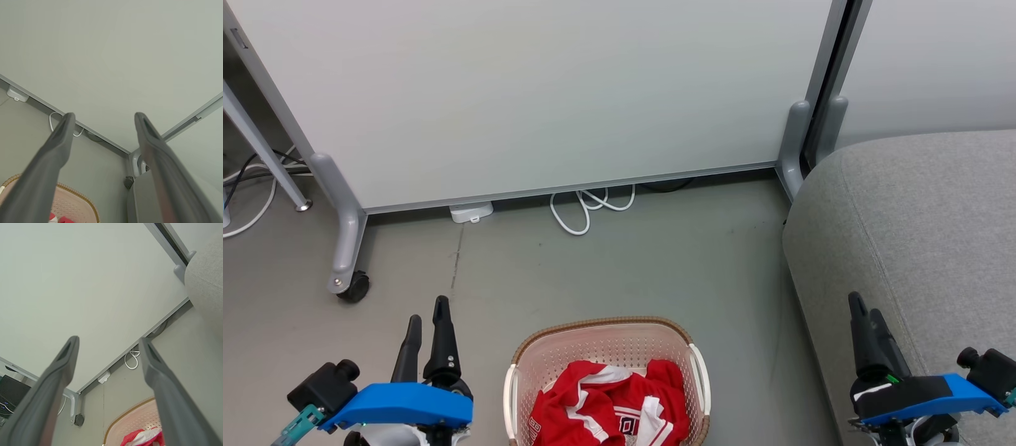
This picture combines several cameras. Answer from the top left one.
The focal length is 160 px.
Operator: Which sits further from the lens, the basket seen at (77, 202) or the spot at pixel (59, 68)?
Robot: The spot at pixel (59, 68)
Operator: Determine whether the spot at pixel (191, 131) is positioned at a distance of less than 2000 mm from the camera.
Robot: Yes
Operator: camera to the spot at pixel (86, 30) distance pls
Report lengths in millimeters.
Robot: Around 592 mm
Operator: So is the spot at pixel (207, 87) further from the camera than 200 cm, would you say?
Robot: No
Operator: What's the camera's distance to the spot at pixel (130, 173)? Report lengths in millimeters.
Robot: Around 986 mm
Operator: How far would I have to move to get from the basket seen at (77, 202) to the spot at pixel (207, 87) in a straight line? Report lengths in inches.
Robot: Around 28.5 in
